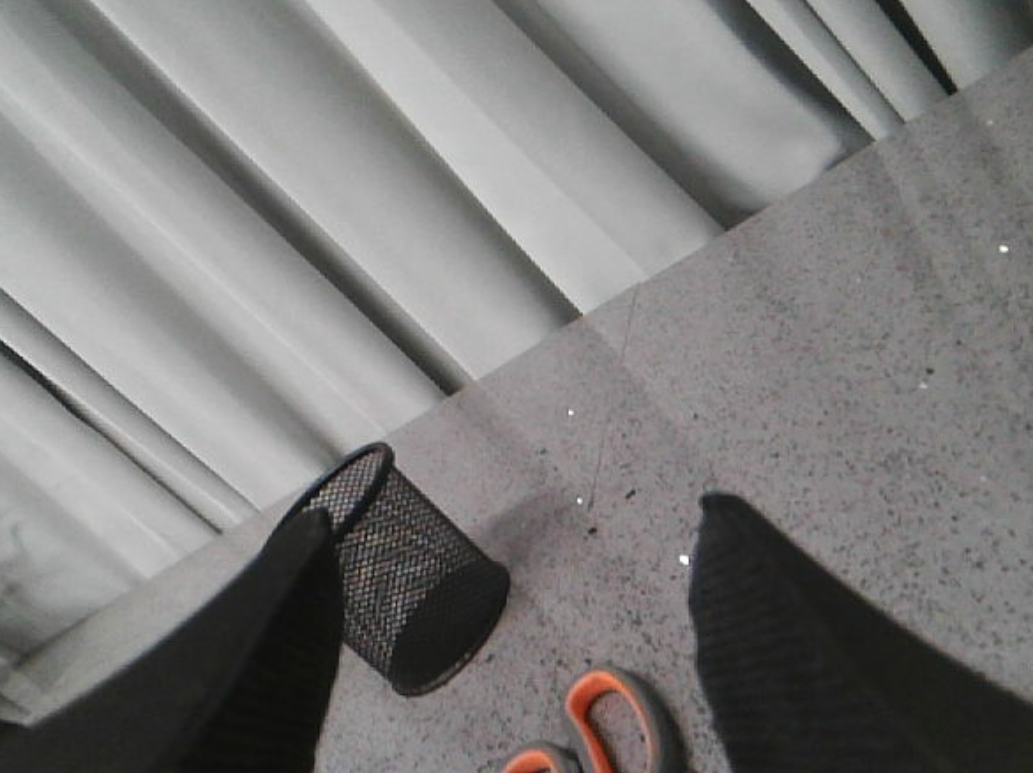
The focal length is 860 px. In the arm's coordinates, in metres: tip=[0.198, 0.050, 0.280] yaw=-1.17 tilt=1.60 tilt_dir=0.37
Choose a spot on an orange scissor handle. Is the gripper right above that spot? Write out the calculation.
Orange scissor handle: at (610, 720)
Where the gripper would land: below the picture
Gap right in the picture: about -0.090 m
Gap up in the picture: about 0.163 m
Picture right, in the arm's axes = (cos(yaw), sin(yaw)) = (cos(-1.17), sin(-1.17)) = (0.390, -0.921)
Picture up, in the arm's axes = (-sin(yaw), cos(yaw)) = (0.921, 0.390)
Move = gap right * picture right + gap up * picture up = -0.090 * (0.390, -0.921) + 0.163 * (0.921, 0.390) = (0.115, 0.146) m
Target = tip + move = (0.198, 0.050) + (0.115, 0.146) = (0.313, 0.196) m
Length of the move = sqrt(0.115^2 + 0.146^2) = 0.186 m
Lined up (within 0.02 m)? 0.186 >= 0.02, so no
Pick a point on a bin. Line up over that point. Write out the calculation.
Bin: at (410, 595)
Where the gripper would land: below the picture
Gap right in the picture: about -0.153 m
Gap up in the picture: about 0.245 m
Picture right, in the arm's axes = (cos(yaw), sin(yaw)) = (cos(-1.17), sin(-1.17)) = (0.390, -0.921)
Picture up, in the arm's axes = (-sin(yaw), cos(yaw)) = (0.921, 0.390)
Move = gap right * picture right + gap up * picture up = -0.153 * (0.390, -0.921) + 0.245 * (0.921, 0.390) = (0.166, 0.236) m
Target = tip + move = (0.198, 0.050) + (0.166, 0.236) = (0.364, 0.286) m
Length of the move = sqrt(0.166^2 + 0.236^2) = 0.289 m
Lined up before moving (within 0.02 m)? 0.289 >= 0.02, so no
